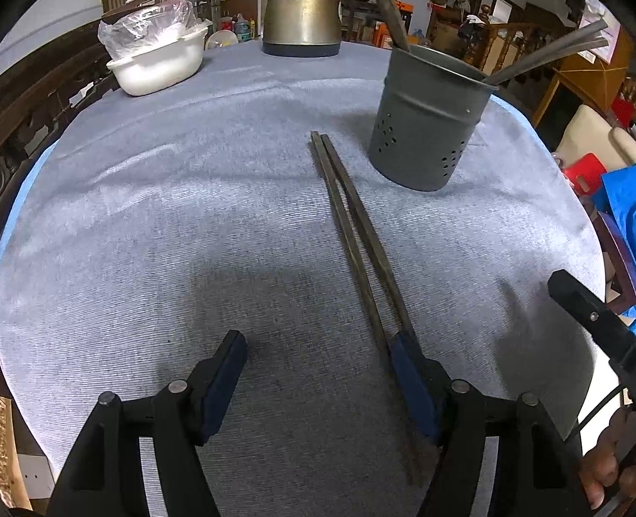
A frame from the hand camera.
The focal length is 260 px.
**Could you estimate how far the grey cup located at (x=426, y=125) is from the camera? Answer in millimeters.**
About 141 millimeters.

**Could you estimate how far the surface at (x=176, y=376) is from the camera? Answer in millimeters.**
About 108 millimeters.

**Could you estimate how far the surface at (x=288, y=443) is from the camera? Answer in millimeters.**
About 98 millimeters.

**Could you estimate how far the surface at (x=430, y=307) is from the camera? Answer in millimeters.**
About 137 millimeters.

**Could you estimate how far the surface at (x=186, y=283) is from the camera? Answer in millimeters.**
About 135 millimeters.

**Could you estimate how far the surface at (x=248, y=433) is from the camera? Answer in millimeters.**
About 98 millimeters.

